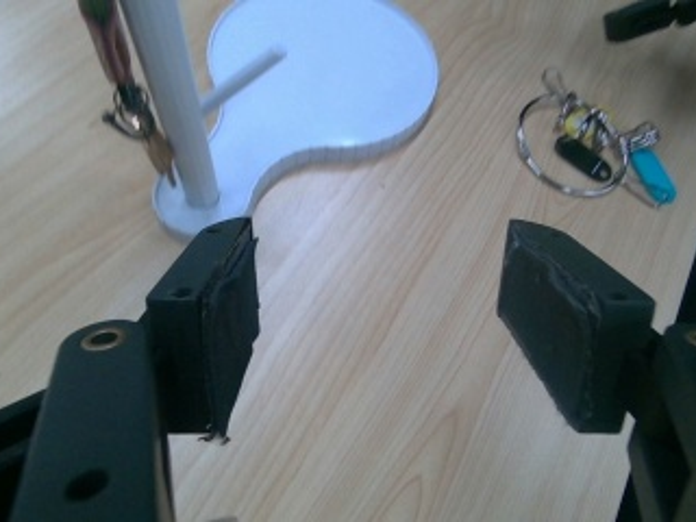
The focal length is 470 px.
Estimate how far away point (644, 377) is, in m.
0.074
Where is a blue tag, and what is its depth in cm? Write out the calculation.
Location: (647, 164)
Edge pixels: (638, 151), (669, 202)
Span in pixels = √((669 - 638)² + (202 - 151)²) = 60 px
Physical span ≈ 4.3 cm
Depth = focal length · physical span / span in pixels = 470 · 4.3 / 60 = 33.7 cm
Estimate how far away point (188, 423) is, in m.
0.081
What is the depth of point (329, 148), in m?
0.310
